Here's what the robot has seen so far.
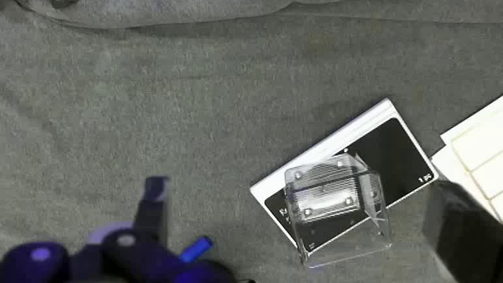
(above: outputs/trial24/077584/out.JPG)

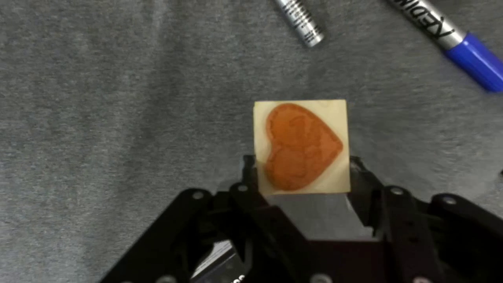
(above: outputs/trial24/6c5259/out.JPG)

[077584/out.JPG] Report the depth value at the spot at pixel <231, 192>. The spot at pixel <231, 192> sits about 61.1 centimeters away.
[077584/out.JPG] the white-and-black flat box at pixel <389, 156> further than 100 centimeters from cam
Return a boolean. false
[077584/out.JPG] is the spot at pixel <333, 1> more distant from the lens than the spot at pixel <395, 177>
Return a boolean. false
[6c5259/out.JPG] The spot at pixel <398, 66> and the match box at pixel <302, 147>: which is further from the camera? The spot at pixel <398, 66>.
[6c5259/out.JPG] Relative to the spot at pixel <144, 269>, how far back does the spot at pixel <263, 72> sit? The gap is 13.5 centimeters.
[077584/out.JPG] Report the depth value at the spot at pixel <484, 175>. The spot at pixel <484, 175> sits about 62.0 centimeters away.
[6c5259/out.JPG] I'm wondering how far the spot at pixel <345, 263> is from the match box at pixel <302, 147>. Straight line: 7.5 centimeters.
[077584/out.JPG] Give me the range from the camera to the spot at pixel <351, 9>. Estimated at 53.1 centimeters.
